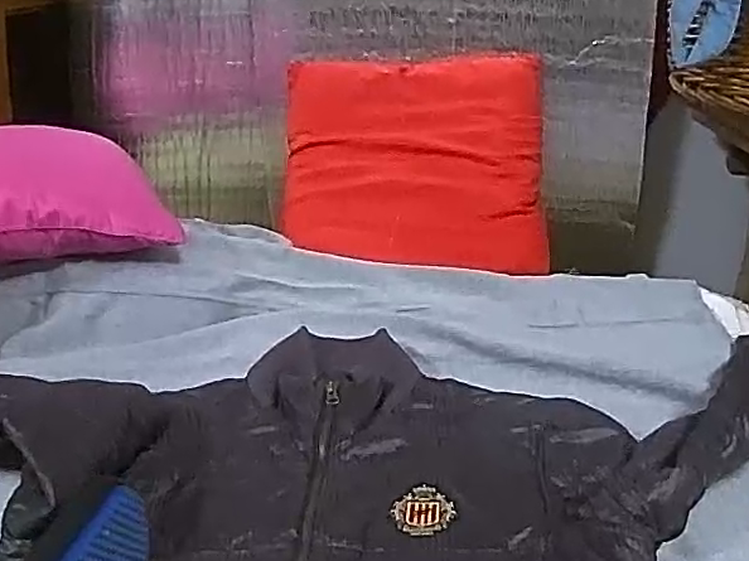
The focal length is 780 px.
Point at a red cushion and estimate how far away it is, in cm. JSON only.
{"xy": [410, 165], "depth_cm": 116.8}
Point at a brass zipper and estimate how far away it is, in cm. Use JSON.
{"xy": [325, 415], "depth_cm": 67.9}
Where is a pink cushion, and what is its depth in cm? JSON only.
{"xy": [10, 193], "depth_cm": 77.8}
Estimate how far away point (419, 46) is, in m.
1.266
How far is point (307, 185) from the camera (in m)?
1.162
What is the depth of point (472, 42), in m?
1.265
